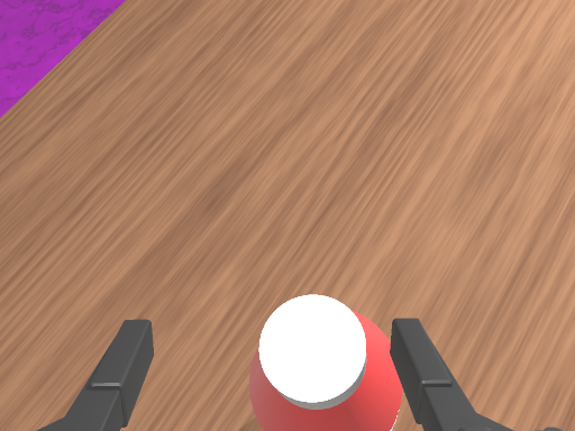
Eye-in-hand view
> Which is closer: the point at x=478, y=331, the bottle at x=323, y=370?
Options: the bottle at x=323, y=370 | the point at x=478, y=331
the bottle at x=323, y=370
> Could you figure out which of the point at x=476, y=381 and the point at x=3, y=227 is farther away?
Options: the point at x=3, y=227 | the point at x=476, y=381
the point at x=3, y=227
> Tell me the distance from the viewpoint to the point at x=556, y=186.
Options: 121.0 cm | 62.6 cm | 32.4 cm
32.4 cm
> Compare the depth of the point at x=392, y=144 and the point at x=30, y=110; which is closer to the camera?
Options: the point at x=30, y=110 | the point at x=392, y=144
the point at x=392, y=144
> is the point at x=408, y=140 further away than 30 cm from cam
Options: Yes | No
Yes
